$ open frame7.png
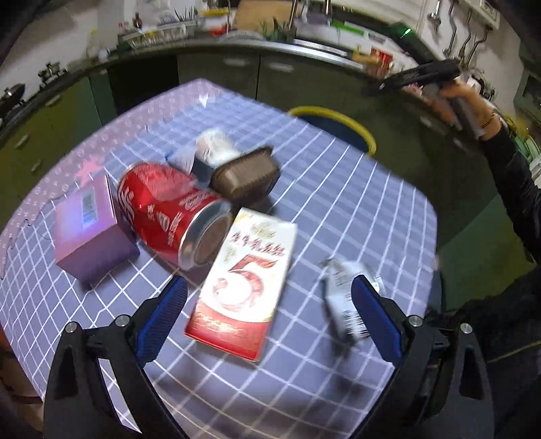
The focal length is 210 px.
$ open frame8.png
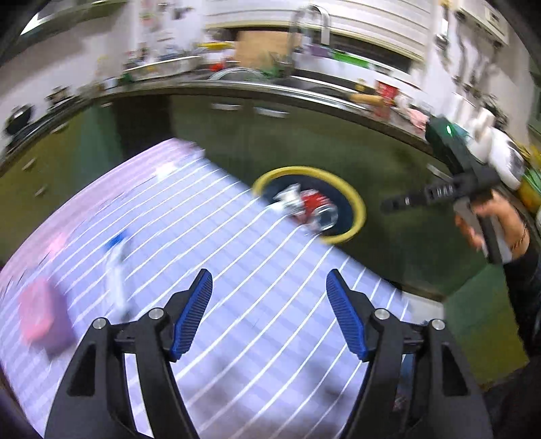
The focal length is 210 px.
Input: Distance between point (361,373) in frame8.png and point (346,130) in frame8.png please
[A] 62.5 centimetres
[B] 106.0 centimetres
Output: A
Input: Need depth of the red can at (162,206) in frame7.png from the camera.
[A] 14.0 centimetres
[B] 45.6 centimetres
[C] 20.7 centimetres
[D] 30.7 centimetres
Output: A
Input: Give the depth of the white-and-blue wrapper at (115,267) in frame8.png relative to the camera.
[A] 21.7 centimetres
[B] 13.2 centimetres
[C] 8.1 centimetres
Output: A
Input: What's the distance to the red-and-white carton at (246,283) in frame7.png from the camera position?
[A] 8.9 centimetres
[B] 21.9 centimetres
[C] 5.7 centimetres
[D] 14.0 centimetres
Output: D
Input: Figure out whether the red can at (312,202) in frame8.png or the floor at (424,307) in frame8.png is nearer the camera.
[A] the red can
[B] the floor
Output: A
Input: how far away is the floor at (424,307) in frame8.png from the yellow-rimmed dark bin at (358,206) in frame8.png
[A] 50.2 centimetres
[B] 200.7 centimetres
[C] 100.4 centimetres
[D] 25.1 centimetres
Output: C
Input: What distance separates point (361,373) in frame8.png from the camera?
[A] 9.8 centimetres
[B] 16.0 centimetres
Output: B
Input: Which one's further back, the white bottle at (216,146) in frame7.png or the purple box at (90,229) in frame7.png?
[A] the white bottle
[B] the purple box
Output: A
